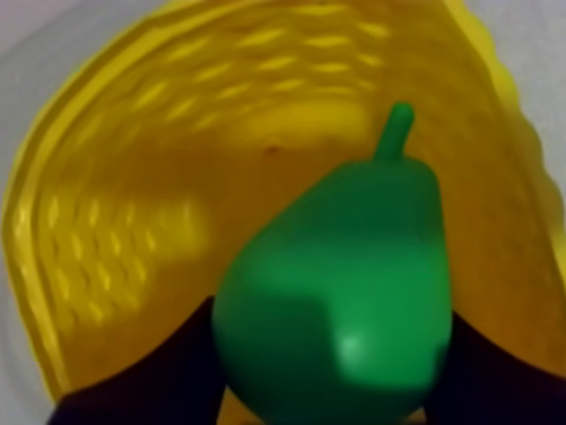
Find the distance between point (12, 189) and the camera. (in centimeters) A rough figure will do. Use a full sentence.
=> Point (12, 189) has a depth from the camera of 16 centimeters.
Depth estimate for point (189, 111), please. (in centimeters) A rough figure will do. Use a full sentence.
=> The range from the camera to point (189, 111) is 21 centimeters.
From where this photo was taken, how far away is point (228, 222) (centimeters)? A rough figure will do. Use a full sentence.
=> Point (228, 222) is at a depth of 24 centimeters.
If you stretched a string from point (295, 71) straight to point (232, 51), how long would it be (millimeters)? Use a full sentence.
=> The direct distance between point (295, 71) and point (232, 51) works out to 34 millimeters.
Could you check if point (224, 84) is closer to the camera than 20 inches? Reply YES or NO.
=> YES
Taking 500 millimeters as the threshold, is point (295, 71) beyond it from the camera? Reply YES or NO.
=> NO
